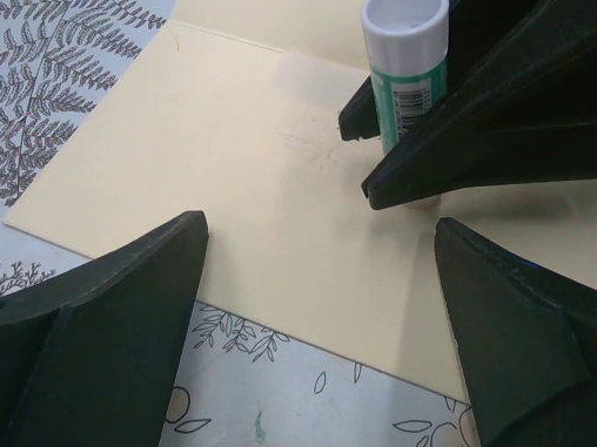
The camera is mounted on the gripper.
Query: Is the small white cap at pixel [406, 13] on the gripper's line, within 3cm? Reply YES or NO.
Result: NO
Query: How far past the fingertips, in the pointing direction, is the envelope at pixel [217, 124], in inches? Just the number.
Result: 1.8
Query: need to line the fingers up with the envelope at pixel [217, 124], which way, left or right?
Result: left
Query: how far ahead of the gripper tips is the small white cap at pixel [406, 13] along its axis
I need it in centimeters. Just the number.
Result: 1.4
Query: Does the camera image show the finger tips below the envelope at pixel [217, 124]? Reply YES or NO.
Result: YES
